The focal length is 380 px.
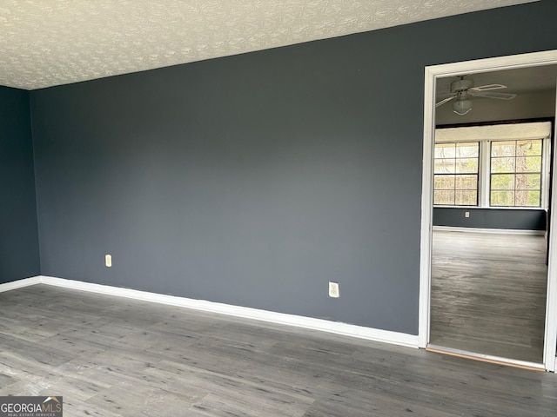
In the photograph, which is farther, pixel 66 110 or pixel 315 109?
pixel 66 110

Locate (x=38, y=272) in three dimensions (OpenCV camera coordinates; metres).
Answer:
(-3.13, 0.84, 4.99)

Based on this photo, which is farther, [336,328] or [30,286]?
[30,286]

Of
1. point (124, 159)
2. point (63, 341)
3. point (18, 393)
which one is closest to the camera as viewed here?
point (18, 393)

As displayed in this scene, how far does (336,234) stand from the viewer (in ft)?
10.4

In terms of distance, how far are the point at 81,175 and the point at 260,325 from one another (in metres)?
2.88

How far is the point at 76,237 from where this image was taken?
468 centimetres

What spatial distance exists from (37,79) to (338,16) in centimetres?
354

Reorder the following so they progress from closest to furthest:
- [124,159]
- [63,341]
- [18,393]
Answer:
[18,393]
[63,341]
[124,159]

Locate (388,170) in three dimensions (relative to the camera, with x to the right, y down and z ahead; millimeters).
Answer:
(856, -294, 2973)

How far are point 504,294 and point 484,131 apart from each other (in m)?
5.29

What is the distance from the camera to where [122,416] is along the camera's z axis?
2107mm

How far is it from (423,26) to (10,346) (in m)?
4.02

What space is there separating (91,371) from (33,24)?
98.0 inches

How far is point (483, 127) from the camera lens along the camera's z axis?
8.14 m

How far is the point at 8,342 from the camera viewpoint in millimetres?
3123

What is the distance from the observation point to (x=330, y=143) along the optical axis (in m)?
3.15

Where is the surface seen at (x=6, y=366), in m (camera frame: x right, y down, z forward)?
(-1.92, 1.12, 2.70)

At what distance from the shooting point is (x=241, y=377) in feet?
8.25

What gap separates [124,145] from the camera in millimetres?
4230

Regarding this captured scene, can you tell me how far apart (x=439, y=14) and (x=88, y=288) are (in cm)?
457

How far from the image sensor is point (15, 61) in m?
3.61

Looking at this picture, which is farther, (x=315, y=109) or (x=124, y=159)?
(x=124, y=159)
